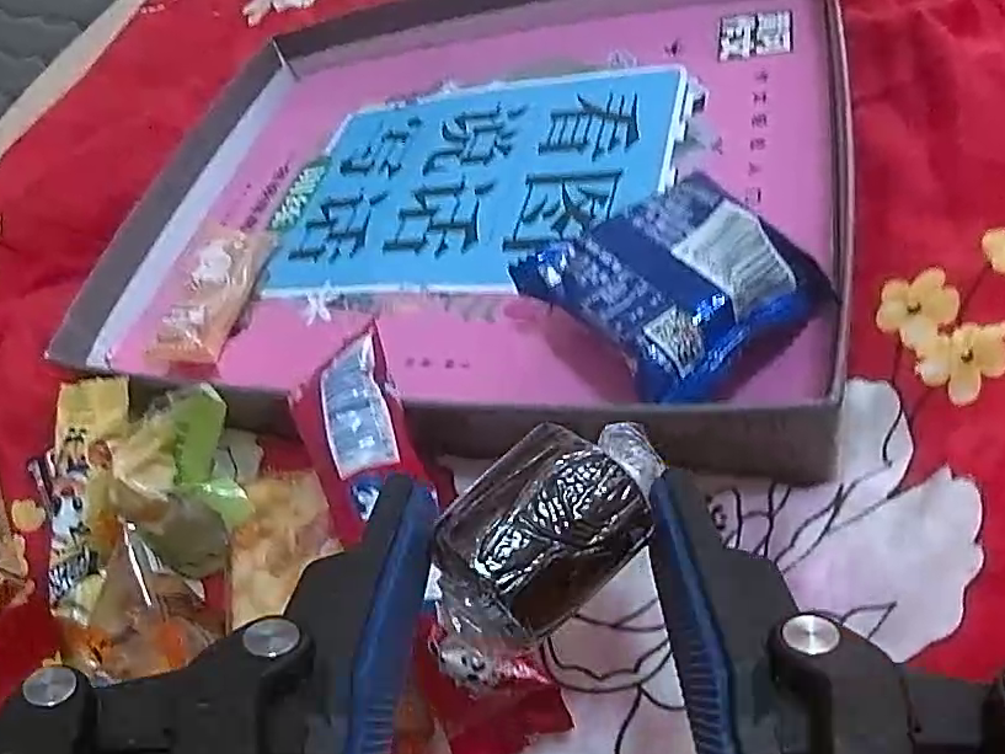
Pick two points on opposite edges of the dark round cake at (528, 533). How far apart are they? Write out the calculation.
Physical size ≈ 2.6 cm
Edges: (478, 480), (589, 598)
Apparent size = √((589 − 478)² + (598 − 480)²) = 162 px
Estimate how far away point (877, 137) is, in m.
0.230
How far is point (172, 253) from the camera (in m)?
0.331
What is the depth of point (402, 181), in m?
0.303
